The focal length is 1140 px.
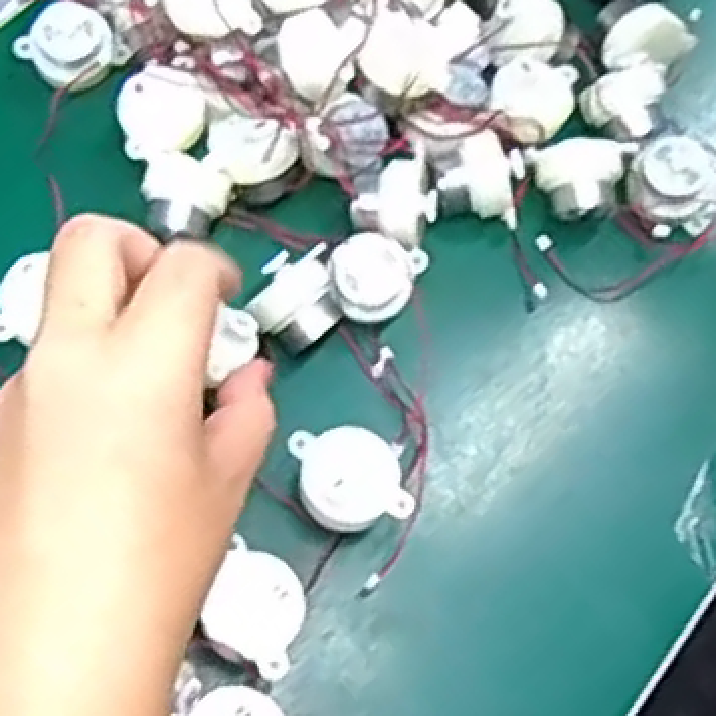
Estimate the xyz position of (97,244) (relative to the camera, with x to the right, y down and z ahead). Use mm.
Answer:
(-77, -33, 329)

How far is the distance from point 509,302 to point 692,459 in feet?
0.283

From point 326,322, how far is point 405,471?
0.195 feet

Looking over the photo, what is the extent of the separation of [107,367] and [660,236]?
23.5 cm

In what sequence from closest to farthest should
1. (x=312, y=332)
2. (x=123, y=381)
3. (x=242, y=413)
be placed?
(x=123, y=381)
(x=242, y=413)
(x=312, y=332)

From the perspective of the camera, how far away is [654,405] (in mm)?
434

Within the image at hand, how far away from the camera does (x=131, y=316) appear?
31.0cm

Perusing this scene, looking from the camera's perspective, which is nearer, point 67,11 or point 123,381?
point 123,381

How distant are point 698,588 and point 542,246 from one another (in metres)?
0.136

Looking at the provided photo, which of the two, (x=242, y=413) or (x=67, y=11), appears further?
(x=67, y=11)

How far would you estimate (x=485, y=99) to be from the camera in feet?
1.458

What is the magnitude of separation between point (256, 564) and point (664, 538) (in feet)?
0.483

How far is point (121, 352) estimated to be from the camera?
0.303 meters

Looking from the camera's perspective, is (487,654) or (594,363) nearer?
(487,654)

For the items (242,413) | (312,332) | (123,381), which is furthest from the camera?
(312,332)

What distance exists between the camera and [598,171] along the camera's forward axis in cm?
43.8

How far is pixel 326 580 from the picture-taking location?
386 mm

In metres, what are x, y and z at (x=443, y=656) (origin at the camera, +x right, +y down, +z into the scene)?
(0.028, 0.098, 0.384)

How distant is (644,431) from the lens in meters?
0.428

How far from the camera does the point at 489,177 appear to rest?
0.427 meters

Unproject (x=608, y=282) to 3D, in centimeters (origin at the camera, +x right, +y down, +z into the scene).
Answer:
(9.6, -2.9, 44.7)

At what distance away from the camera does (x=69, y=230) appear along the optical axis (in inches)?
13.05

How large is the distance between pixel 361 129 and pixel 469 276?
70mm
